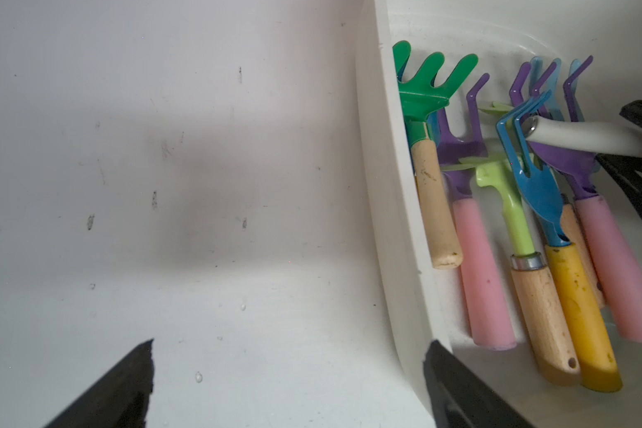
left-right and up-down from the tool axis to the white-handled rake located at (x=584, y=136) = 22.2 cm to the right, 3.1 cm up
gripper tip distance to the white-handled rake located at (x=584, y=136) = 26.6 cm
